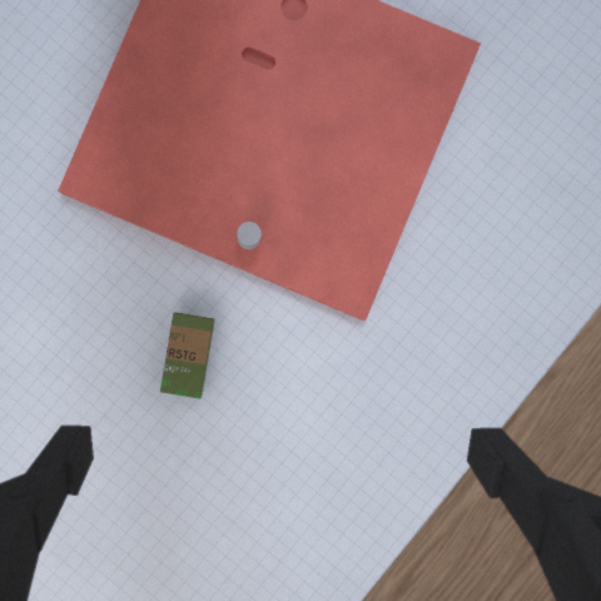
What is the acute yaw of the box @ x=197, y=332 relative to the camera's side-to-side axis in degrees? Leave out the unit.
81
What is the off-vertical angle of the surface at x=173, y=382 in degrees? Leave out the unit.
90
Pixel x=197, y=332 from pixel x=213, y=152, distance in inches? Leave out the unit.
5
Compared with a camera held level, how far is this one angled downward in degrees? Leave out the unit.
84
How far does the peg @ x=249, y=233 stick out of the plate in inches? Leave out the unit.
1
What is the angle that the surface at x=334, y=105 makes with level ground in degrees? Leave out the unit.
0
